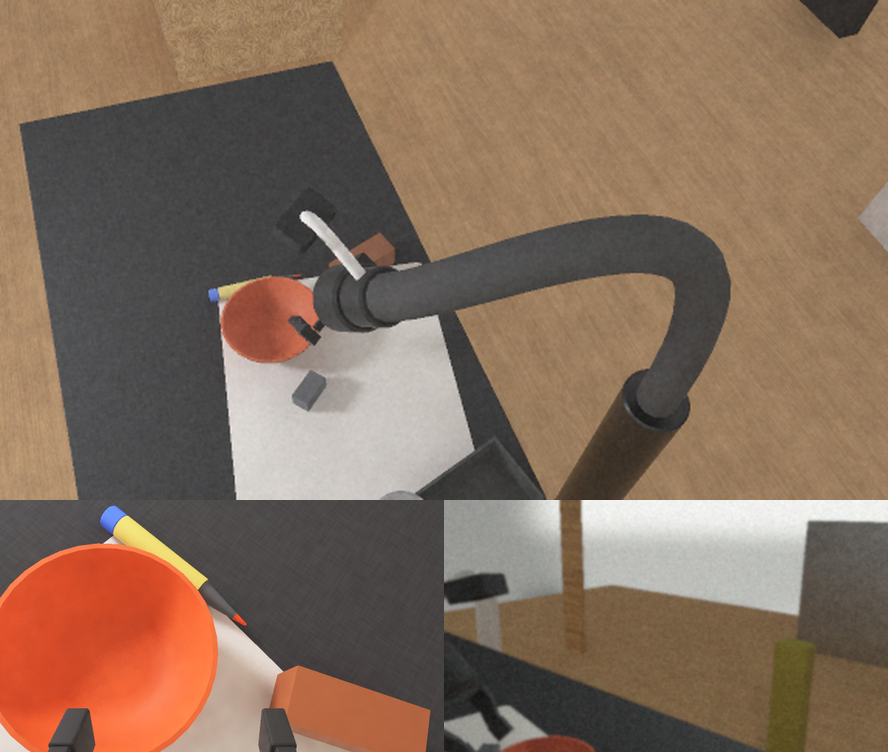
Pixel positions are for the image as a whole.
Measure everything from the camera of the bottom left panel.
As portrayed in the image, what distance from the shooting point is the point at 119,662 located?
9.11 inches

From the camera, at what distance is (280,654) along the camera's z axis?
0.260m

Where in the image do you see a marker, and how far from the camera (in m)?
(151, 544), 0.245 m

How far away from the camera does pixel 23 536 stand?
9.74 inches

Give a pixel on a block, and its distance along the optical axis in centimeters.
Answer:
[352, 717], 21.8 centimeters

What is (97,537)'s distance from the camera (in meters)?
0.258

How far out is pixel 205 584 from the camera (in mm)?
246

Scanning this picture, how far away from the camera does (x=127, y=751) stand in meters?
0.194

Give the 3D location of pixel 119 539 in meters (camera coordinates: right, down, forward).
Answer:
(-0.072, -0.061, 0.251)

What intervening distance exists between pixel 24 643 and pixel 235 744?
0.484 ft

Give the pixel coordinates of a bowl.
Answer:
(100, 651)

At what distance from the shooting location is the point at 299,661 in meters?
0.262

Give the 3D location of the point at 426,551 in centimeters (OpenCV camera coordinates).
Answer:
(16.9, -6.2, 31.2)

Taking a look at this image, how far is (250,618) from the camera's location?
0.264 m

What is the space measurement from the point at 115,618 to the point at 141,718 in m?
0.070
